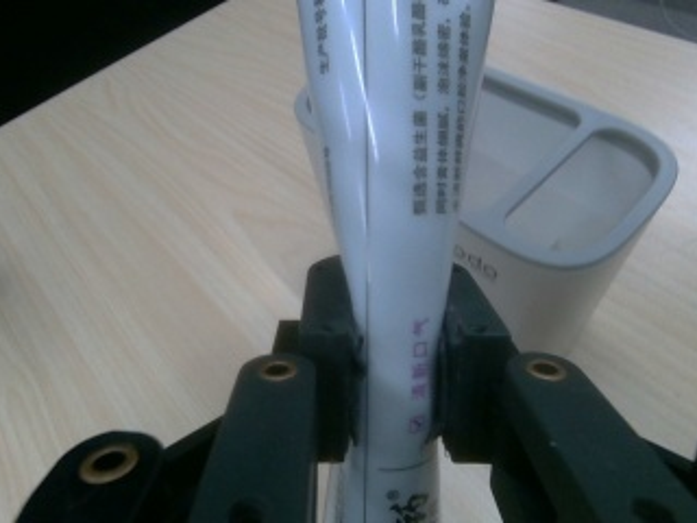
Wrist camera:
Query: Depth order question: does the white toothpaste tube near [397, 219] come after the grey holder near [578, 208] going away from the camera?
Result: No
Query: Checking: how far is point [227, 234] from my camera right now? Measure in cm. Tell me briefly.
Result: The range from the camera to point [227, 234] is 32.8 centimeters.
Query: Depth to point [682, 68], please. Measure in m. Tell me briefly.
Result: In camera coordinates, point [682, 68] has a depth of 0.364 meters.
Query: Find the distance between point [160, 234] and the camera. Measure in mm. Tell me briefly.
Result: The estimated depth of point [160, 234] from the camera is 336 millimeters.
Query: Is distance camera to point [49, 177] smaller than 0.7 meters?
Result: Yes
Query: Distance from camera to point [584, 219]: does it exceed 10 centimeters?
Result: Yes
